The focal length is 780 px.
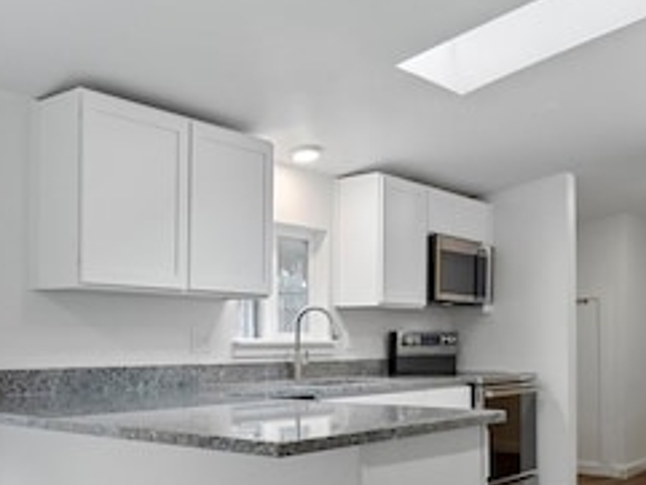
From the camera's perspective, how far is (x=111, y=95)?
320 cm

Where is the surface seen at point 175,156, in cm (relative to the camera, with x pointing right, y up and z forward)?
(-62, 34, 332)

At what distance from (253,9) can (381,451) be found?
5.60 feet

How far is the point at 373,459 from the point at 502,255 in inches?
157

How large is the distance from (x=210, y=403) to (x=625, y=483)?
15.0 feet

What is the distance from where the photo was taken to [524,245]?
5.42 metres

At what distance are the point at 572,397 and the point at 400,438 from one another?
3.60 metres

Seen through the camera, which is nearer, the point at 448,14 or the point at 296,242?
the point at 448,14

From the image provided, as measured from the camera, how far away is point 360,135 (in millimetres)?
4148

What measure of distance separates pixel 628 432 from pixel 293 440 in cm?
586

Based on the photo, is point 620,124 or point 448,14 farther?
point 620,124

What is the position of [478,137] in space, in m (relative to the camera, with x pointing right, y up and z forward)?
(0.87, 0.56, 4.47)

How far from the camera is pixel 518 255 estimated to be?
17.8 feet

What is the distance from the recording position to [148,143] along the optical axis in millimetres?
3202

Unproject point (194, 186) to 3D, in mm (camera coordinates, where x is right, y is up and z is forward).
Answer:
(-556, 227, 3388)

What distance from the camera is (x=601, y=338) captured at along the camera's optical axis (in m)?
6.72

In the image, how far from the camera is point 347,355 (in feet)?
15.6

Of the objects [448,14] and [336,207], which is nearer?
[448,14]

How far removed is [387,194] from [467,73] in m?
1.01

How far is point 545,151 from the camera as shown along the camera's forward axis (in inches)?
190

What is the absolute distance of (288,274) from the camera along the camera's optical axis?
4649mm
